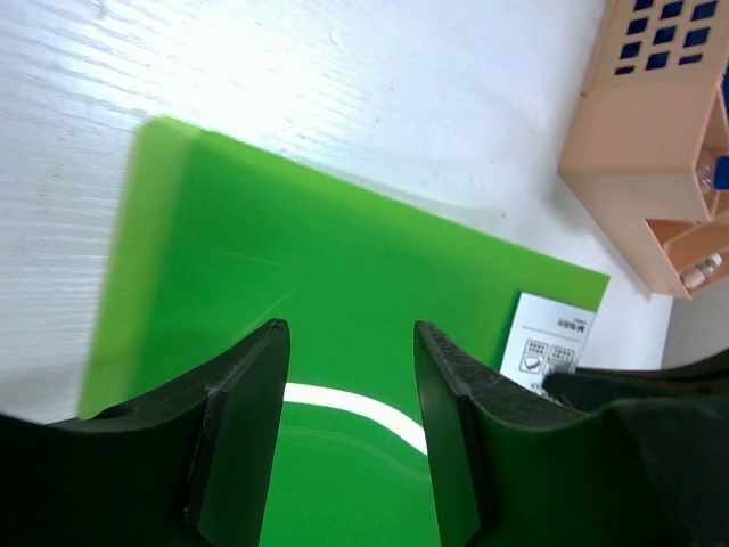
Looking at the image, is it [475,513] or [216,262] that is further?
[216,262]

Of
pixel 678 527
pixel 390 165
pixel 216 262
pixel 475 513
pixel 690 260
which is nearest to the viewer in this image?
pixel 678 527

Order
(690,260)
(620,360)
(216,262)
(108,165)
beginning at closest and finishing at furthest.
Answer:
(108,165) → (216,262) → (690,260) → (620,360)

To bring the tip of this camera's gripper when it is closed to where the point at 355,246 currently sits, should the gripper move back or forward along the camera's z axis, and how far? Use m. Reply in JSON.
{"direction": "forward", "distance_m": 0.062}

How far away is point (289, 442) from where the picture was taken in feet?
0.66

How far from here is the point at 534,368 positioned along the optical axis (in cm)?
25.8

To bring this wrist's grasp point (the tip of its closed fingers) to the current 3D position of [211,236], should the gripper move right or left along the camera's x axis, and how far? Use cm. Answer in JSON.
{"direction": "left", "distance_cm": 5.2}

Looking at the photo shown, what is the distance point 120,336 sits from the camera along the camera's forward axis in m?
0.15

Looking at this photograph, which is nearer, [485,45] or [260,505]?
[260,505]

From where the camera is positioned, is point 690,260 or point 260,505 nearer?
point 260,505

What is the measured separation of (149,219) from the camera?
14.9 cm

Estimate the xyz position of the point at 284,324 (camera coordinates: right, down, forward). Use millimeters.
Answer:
(-27, 14, 143)

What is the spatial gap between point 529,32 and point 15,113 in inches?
11.14

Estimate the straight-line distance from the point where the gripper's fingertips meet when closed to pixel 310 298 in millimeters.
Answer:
53

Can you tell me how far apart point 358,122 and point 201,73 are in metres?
0.07

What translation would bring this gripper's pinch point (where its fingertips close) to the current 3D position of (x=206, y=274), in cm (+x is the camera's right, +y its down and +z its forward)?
(-5.4, -1.8, 1.6)

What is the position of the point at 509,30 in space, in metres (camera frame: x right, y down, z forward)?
(0.087, -0.153, 0.270)

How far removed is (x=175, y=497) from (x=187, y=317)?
108 mm

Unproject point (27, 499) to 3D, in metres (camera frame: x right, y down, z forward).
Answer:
(-0.031, 0.020, 0.040)

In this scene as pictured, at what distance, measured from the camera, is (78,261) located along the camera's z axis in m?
0.14

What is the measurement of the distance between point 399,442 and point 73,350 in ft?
0.57

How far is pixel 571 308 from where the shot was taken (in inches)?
10.22

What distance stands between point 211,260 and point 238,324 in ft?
0.09

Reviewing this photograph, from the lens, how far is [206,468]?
7.3 cm

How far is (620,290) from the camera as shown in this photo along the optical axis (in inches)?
18.73

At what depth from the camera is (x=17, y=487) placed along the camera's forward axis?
0.127ft

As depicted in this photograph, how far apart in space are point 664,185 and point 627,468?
1.104 ft
